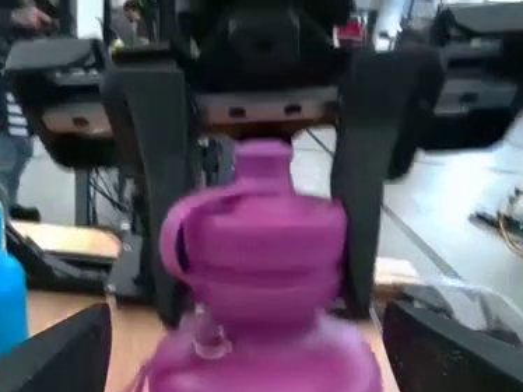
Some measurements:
- How far into the scene is the bottle @ column 255, row 331, counting from the camera? Roughly is fine. Tell me briefly.
- Around 0.13 metres.
- To aim at the bottle @ column 255, row 331, must I shift up or down in what my camera sees? Tell me briefly.
- In the picture, down.
